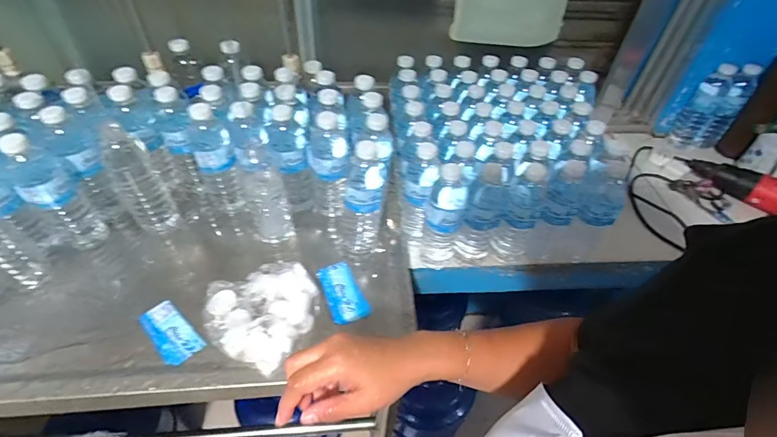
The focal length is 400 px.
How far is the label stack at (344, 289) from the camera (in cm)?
63.1
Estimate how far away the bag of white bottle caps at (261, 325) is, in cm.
59.8
